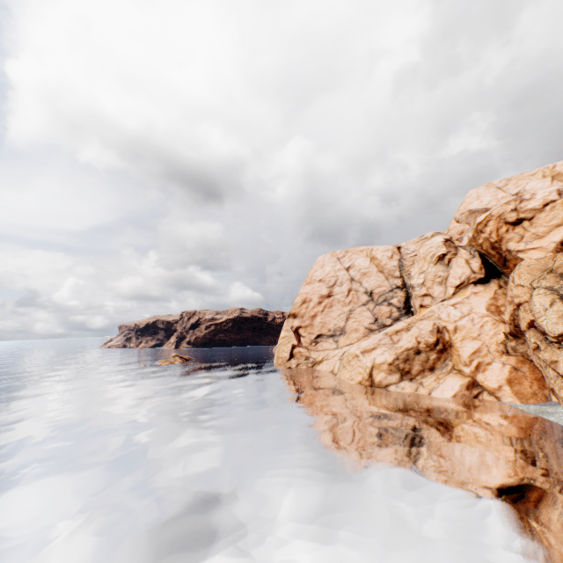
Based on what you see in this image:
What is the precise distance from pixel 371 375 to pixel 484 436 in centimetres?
1736

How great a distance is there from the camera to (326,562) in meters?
10.2

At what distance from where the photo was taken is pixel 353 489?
14594 millimetres

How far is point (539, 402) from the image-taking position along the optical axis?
27688 mm

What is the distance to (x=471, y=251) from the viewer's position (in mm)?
45125

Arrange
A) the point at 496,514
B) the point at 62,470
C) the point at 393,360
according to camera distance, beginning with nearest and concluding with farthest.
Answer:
1. the point at 496,514
2. the point at 62,470
3. the point at 393,360

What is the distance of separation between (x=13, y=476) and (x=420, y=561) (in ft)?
74.2

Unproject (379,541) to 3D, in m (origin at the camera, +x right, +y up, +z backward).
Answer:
(3.87, -10.25, -11.10)

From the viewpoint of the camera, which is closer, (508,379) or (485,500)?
(485,500)

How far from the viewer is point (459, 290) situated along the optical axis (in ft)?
140

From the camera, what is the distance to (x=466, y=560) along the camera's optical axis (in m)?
10.1

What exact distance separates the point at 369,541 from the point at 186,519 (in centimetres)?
796

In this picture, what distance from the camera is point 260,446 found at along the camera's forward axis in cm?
2020

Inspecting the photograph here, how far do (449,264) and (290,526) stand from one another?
45.4 m

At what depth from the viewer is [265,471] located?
661 inches

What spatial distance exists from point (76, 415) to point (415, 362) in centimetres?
3855

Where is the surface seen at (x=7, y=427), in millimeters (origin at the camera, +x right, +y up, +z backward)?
(-25614, -13608, -26312)

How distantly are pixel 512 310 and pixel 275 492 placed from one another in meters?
31.8

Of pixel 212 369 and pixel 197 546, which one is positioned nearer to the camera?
pixel 197 546

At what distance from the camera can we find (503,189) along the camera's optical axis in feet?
207

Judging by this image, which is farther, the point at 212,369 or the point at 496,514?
the point at 212,369

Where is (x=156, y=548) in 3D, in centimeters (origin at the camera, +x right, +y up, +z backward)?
(-499, -1063, -1120)

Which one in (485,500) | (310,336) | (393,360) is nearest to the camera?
(485,500)
